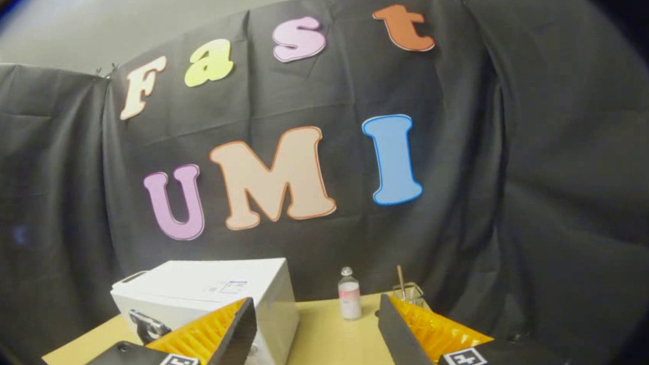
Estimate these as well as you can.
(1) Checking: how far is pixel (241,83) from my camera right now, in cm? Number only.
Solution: 77.2
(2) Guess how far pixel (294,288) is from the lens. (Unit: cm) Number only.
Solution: 77.6
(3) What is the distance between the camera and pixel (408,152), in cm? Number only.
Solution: 74.5
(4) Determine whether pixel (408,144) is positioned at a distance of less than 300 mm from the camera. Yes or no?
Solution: No.
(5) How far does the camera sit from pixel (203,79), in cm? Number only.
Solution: 78.1
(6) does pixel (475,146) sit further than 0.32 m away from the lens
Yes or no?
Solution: Yes.
